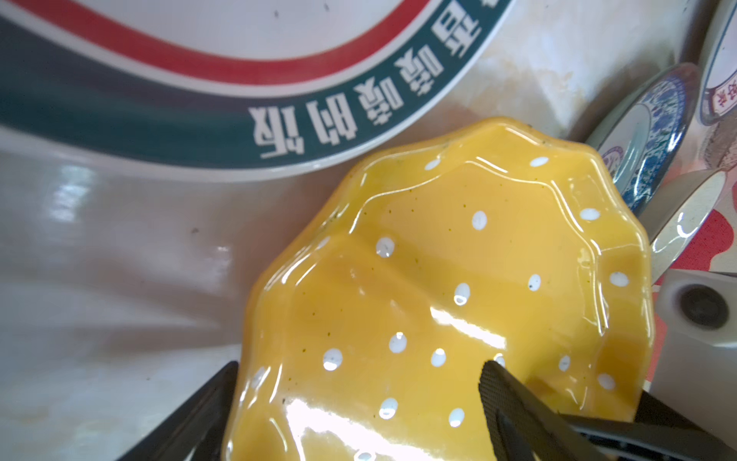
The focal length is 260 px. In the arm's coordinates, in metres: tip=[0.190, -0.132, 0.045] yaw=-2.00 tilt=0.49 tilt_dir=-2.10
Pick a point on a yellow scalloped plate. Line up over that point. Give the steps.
Yellow scalloped plate: pixel (472, 253)
Where the gripper would land: (339, 332)
Offset right in the image ≈ 0.072 m
Offset up in the image ≈ 0.015 m
Image right, in the arm's axes = (cos(yaw), sin(yaw)) = (cos(-2.00), sin(-2.00)) = (-0.416, -0.909)
Image up, in the arm's axes = (-sin(yaw), cos(yaw)) = (0.909, -0.416)
Move = offset right · image right + offset up · image up = 0.072 · (-0.416, -0.909) + 0.015 · (0.909, -0.416) = (-0.016, -0.072) m
Target = tip + move = (0.190, -0.132) + (-0.016, -0.072) = (0.174, -0.204) m
Distance to move = √((-0.016)² + (-0.072)²) = 0.074 m
Lined up already (within 0.02 m)? 0.074 ≥ 0.02, so no
